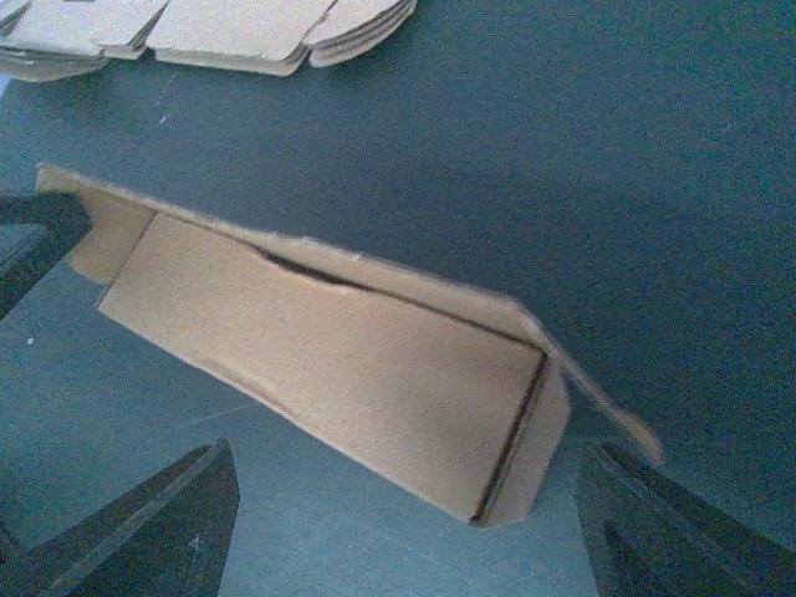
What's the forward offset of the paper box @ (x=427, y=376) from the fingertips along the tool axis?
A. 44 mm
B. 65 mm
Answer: A. 44 mm
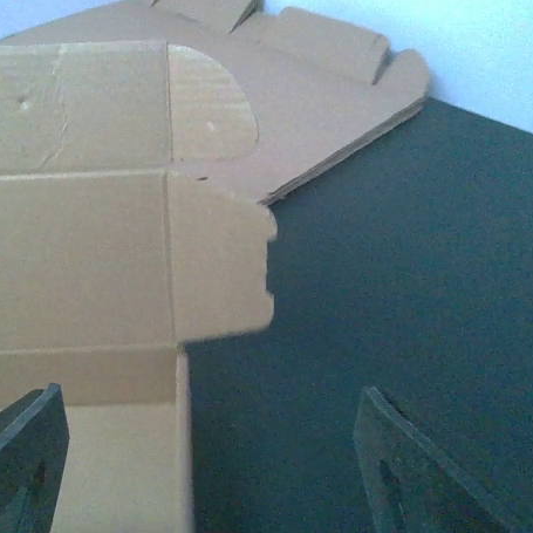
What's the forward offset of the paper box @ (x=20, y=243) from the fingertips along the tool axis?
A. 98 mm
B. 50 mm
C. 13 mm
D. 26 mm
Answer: A. 98 mm
